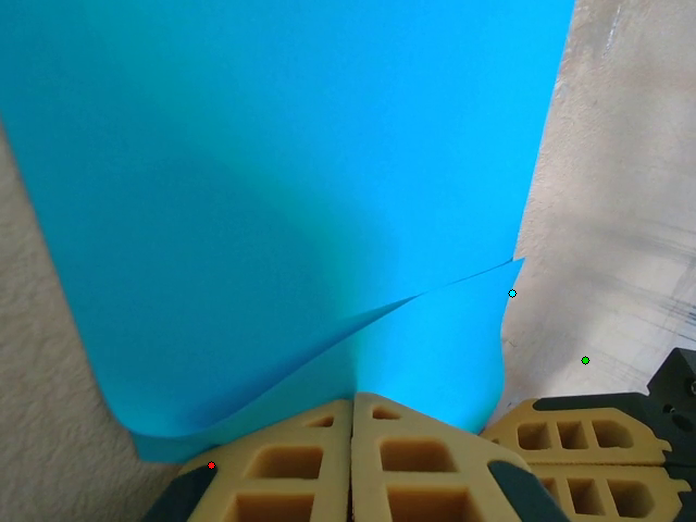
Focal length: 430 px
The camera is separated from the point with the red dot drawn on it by 6.4cm.
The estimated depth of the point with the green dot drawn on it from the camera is 23.4cm.
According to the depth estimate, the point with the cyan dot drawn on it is 13.2cm from the camera.
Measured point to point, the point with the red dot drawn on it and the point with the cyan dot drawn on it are 10.2cm apart.
